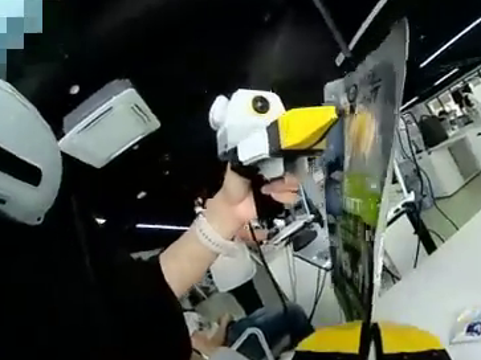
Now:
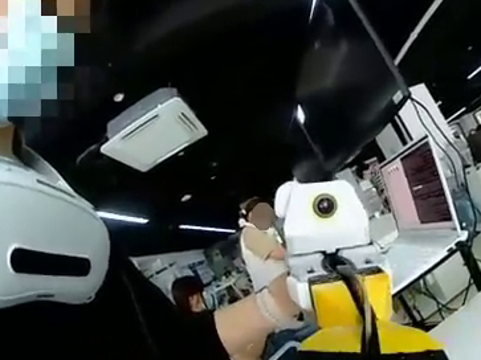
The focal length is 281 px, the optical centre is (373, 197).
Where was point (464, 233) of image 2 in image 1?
[410, 195]
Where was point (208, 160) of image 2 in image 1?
[162, 154]
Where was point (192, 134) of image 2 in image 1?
[146, 126]
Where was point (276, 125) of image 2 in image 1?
hidden
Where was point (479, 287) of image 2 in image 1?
[429, 251]
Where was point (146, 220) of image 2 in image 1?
[103, 220]
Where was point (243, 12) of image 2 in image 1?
[199, 0]
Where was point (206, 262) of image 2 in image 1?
hidden
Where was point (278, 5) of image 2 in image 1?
out of view
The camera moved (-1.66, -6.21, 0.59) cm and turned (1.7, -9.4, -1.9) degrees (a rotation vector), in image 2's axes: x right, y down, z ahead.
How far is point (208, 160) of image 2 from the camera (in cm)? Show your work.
Match in image 1: (162, 154)
Lens distortion: too large to triangulate
Depth by eye ≈ 345.9 cm
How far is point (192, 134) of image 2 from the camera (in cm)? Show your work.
Match in image 1: (146, 126)
Lens distortion: too large to triangulate
Depth by eye ≈ 246.9 cm
